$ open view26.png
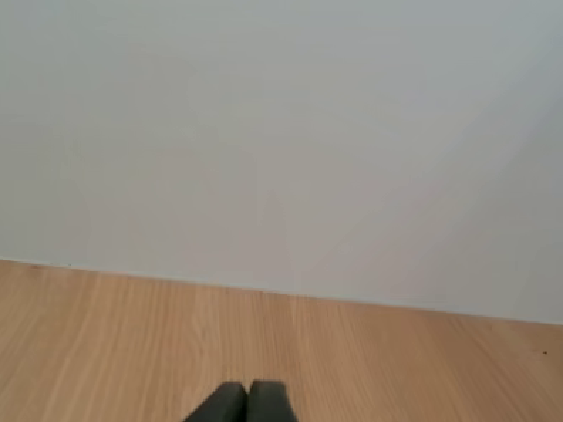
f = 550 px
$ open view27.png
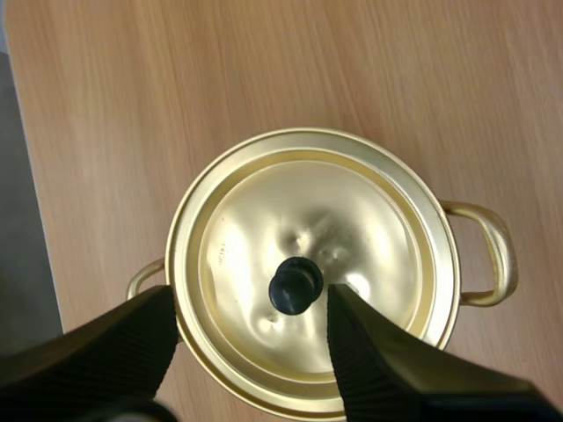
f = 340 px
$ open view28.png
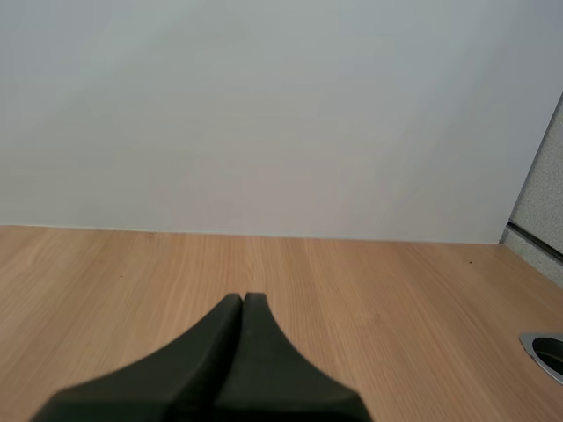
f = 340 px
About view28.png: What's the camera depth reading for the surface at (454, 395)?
28.5 centimetres.
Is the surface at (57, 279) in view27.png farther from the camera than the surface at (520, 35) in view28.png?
No.
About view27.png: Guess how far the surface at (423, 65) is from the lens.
24.9 centimetres.
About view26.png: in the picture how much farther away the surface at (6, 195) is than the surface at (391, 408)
6.9 centimetres.
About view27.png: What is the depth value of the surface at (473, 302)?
17.6 centimetres.
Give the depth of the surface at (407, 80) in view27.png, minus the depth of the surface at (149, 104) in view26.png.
-17.0 centimetres.
